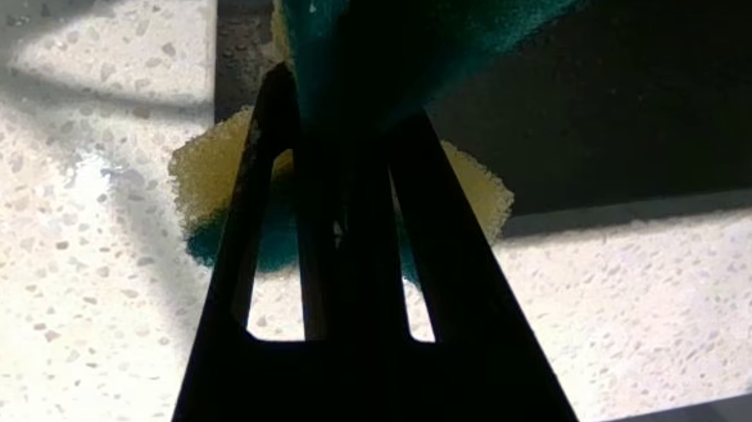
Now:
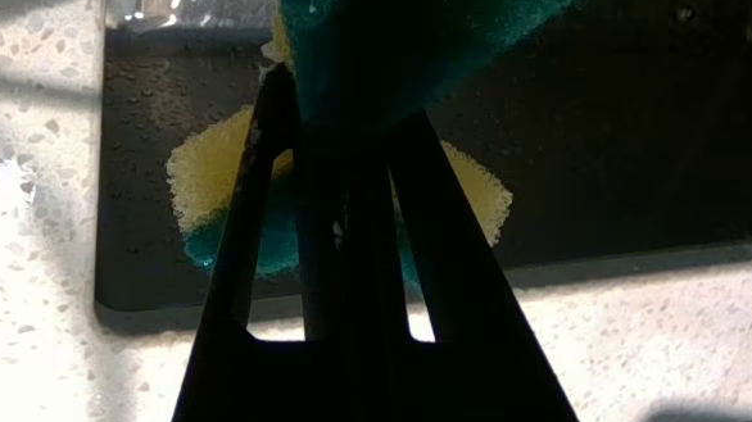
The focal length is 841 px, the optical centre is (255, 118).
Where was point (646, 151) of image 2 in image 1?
out of view
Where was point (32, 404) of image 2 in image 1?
[152, 340]
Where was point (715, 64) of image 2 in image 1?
out of view
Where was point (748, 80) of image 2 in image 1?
out of view
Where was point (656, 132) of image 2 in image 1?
out of view
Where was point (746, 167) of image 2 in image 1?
out of view
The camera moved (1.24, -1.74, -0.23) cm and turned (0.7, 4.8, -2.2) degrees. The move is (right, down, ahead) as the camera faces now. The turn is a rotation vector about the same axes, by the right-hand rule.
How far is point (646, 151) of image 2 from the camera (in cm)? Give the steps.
In image 1: out of view, so can't triangulate
Depth ≈ 40.3 cm
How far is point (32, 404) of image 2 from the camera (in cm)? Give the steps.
In image 1: (152, 340)
Lens distortion: small
Without the rotation = (152, 340) rotated by (-0.7, -4.8, 2.2) degrees = (70, 349)
Shift in y = 349 − 404 = -55 px
Pixels from centre = 349 − 118 = 231 px
Depth = (focal length × move down − pixels from centre × move ahead) ÷ shift = (841 × (-1.74) − 231 × (-0.23)) ÷ (-55) = (-1463.34 − (-53.13)) ÷ (-55) = -1410.21 ÷ (-55) = 25.6 cm
